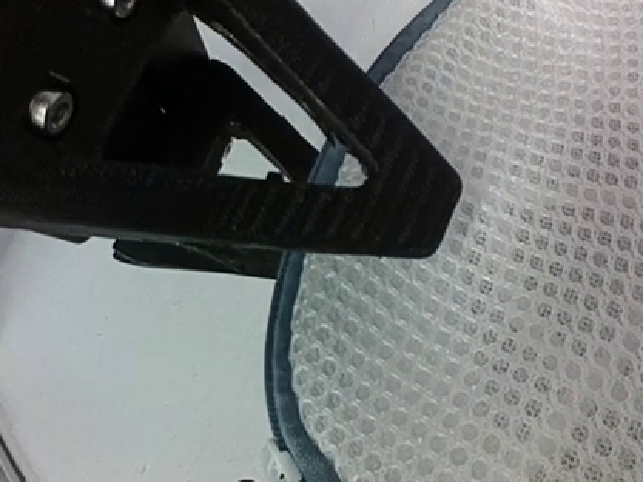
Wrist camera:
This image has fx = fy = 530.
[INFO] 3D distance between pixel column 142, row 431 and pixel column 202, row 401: 4.5 centimetres
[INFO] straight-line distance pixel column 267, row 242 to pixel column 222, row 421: 19.2 centimetres
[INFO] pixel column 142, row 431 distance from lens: 26.7 centimetres
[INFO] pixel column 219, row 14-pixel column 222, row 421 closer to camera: Pixel column 219, row 14
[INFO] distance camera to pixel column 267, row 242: 8.2 centimetres
